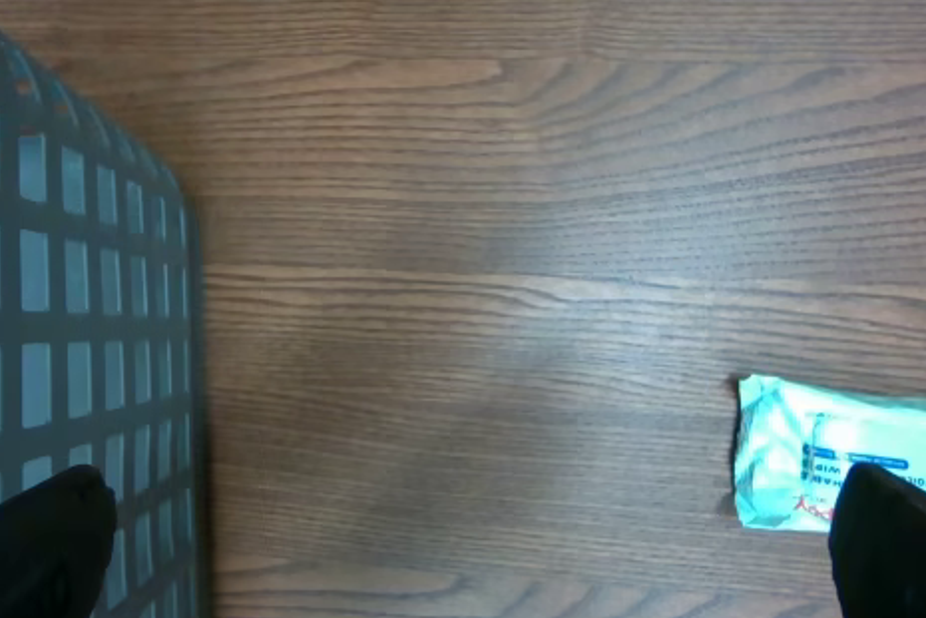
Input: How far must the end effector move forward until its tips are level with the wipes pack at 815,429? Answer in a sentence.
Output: The wipes pack at 815,429 lies ahead of the gripper tips, along the gripper axis, by 17.9 centimeters.
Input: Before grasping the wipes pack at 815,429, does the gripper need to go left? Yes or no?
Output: No.
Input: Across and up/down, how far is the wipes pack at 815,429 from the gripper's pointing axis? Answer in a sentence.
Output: In the gripper's own frame, pointing the fingers straight at the wipes pack at 815,429 calls for a shift of 17.7 centimeters right and 13.4 centimeters down.
